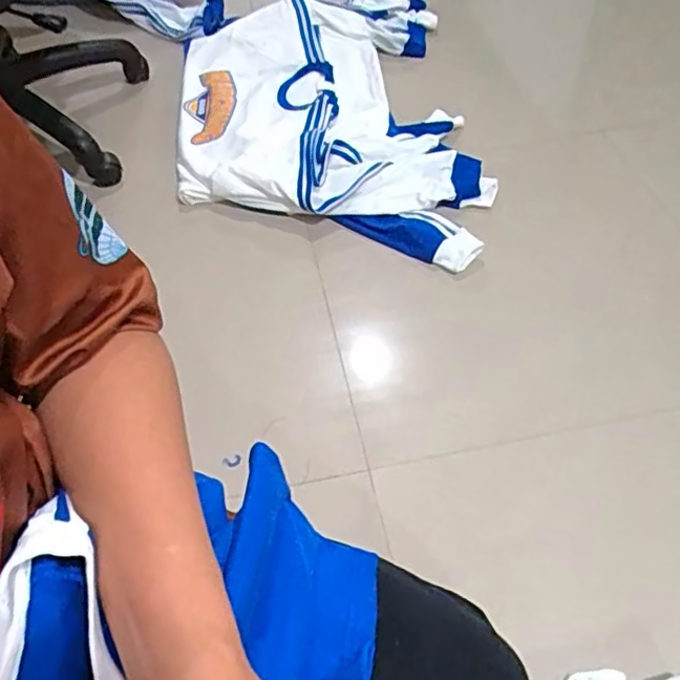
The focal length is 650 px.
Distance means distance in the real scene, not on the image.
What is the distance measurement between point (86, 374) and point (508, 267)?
93.3 centimetres

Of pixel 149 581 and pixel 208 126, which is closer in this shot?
pixel 149 581

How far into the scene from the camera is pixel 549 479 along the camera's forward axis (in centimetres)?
83.8

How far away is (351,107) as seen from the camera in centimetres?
132.5

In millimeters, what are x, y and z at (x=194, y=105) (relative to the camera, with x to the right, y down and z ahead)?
(-302, -488, 1325)

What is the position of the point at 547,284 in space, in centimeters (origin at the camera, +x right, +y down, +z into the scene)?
(37.4, -10.1, 118.3)

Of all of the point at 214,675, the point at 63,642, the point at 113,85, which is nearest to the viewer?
the point at 214,675

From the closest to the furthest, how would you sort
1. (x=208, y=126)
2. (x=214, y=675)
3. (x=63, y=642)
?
1. (x=214, y=675)
2. (x=63, y=642)
3. (x=208, y=126)

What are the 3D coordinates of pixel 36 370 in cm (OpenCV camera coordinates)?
(-16.9, 1.7, 35.6)

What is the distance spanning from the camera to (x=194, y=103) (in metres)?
1.332

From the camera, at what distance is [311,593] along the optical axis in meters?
0.483

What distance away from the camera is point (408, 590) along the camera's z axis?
0.598 meters

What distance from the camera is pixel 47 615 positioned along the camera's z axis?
12.10 inches

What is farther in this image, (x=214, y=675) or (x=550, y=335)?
(x=550, y=335)

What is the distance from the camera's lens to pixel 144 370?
38.8 centimetres

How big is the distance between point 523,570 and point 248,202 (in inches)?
29.05

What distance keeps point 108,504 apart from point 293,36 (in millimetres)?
1324

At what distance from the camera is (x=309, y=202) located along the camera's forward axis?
43.69 inches

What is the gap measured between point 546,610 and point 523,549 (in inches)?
2.82

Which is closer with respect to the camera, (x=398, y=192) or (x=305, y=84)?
(x=398, y=192)

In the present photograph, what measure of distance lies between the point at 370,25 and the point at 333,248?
2.161 feet

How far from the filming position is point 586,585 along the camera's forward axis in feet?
2.514

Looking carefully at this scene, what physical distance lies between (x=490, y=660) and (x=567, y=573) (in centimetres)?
22.7
